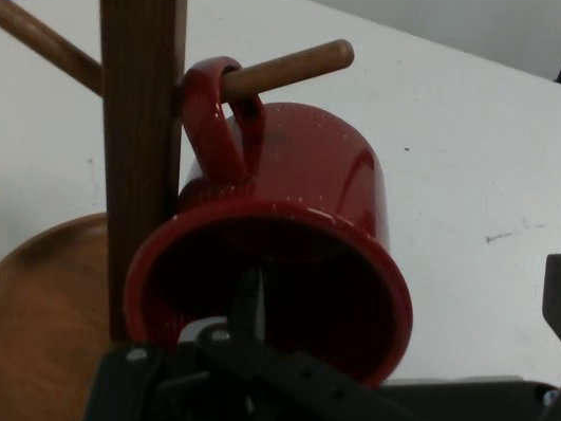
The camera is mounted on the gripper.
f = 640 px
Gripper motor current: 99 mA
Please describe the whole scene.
A shiny red mug hangs by its handle from a peg on a wooden stand with a round base, with its open end facing the camera. The stand is on a white surface with a few dark marks. Dark parts, probably of the gripper, show along the bottom and right edges.
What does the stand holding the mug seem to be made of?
It seems to be made of wood.
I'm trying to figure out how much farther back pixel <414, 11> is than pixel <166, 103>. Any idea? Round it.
Approximately 79 cm
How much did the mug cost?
I can't tell the mug's price from this photo.
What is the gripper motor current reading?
99 mA
